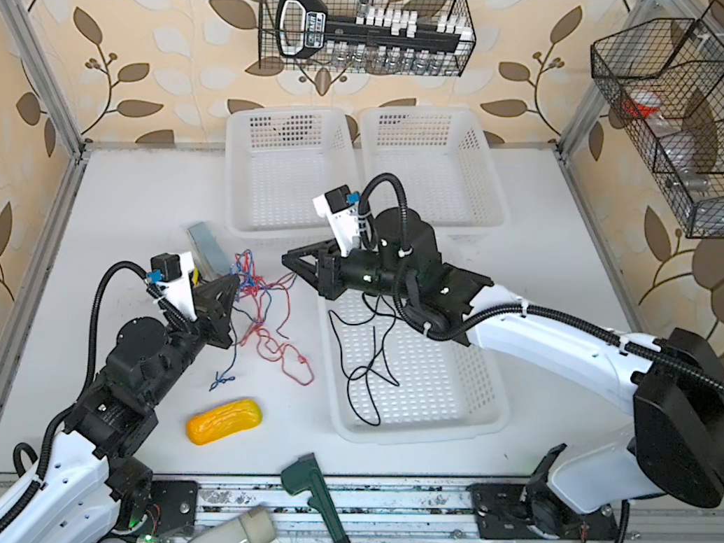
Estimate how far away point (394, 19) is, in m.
0.830
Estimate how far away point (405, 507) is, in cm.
76.4
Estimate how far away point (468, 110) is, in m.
1.165
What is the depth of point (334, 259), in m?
0.677
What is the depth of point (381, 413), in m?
0.835
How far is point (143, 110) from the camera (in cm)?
118.7
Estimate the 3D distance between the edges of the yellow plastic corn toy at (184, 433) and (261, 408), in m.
0.123
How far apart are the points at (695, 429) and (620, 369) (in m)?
0.064
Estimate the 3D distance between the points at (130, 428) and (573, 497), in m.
0.531
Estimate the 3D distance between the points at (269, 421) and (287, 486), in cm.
10.4
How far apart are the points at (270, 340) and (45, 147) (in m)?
0.683
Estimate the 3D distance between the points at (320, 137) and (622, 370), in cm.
81.9
